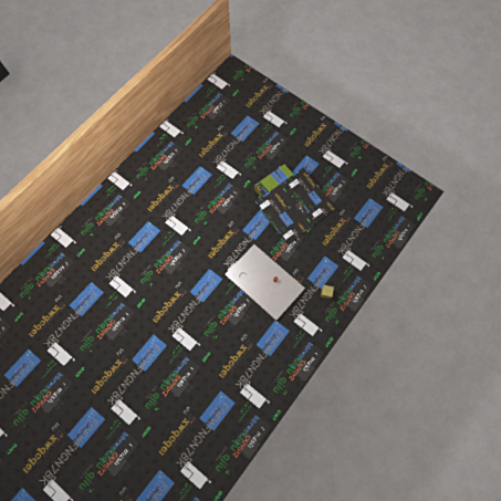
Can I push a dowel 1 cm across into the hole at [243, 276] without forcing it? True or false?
true
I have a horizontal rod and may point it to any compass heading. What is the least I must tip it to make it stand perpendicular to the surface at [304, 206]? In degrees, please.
79 deg
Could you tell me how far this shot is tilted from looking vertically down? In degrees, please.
19 deg
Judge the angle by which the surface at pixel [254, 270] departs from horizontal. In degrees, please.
0 deg
